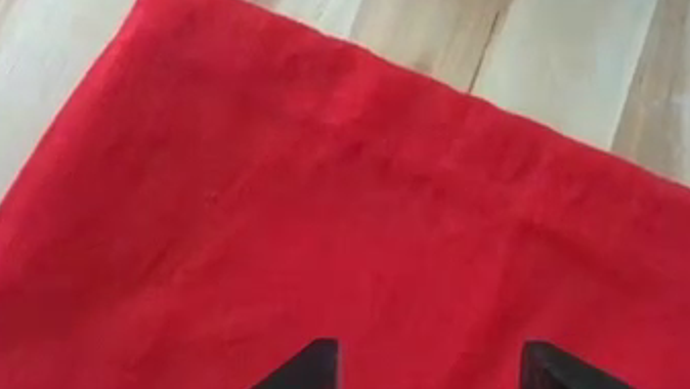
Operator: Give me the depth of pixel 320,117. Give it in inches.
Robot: 7.7
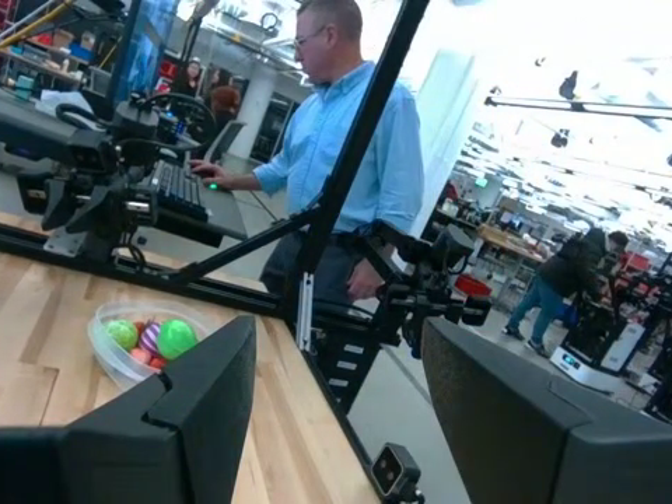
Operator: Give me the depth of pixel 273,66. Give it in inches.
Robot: 186.9
